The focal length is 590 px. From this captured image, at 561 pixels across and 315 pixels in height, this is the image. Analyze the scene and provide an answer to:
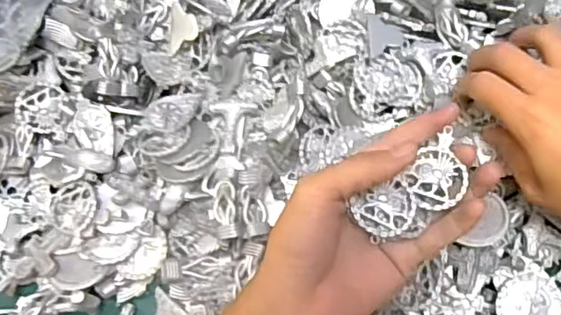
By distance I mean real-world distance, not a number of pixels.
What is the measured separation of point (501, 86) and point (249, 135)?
0.16m

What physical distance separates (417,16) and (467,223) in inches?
6.61

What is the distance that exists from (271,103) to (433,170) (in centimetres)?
12.6

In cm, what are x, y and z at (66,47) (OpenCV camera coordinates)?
(-14.7, -7.6, 40.6)

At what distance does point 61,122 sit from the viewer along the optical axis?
1.340 feet

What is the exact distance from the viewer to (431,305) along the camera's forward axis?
1.138ft

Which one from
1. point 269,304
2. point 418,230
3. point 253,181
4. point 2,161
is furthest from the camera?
point 2,161

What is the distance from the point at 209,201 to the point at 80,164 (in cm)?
8.7

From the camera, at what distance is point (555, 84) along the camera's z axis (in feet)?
1.02

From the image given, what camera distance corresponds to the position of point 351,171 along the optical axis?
11.15 inches

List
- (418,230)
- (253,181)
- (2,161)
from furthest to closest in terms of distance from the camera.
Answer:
(2,161) → (253,181) → (418,230)

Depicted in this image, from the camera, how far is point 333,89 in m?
0.40

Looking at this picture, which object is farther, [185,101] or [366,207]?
[185,101]

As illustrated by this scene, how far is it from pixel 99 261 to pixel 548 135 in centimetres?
27.1

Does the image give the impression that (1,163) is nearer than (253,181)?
No

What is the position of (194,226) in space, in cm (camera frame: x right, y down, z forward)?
(-5.5, 4.4, 37.9)

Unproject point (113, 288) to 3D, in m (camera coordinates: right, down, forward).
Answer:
(-0.106, 0.083, 0.375)

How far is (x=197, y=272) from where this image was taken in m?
0.37

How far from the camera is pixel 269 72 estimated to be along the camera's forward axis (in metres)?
0.40

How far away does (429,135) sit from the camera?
0.33m

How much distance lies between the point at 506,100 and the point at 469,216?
0.07m

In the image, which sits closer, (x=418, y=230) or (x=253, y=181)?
(x=418, y=230)

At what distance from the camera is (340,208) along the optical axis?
292mm
